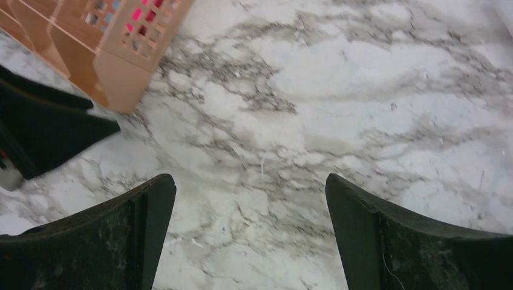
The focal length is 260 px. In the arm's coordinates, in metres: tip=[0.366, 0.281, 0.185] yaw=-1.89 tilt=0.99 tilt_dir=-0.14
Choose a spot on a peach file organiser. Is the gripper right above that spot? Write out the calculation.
Peach file organiser: at (121, 41)
Going straight down, the gripper lands at: (292, 175)
Offset right in the image ≈ -0.179 m
Offset up in the image ≈ 0.153 m
Image right, in the arm's axes = (cos(yaw), sin(yaw)) = (cos(-1.89), sin(-1.89)) = (-0.314, -0.949)
Image up, in the arm's axes = (-sin(yaw), cos(yaw)) = (0.949, -0.314)
Move = offset right × image right + offset up × image up = -0.179 × (-0.314, -0.949) + 0.153 × (0.949, -0.314) = (0.201, 0.122) m
Target = tip + move = (0.366, 0.281) + (0.201, 0.122) = (0.567, 0.403) m
Distance to move = √(0.201² + 0.122²) = 0.235 m
Lined up (within 0.02 m)? 0.235 ≥ 0.02, so no
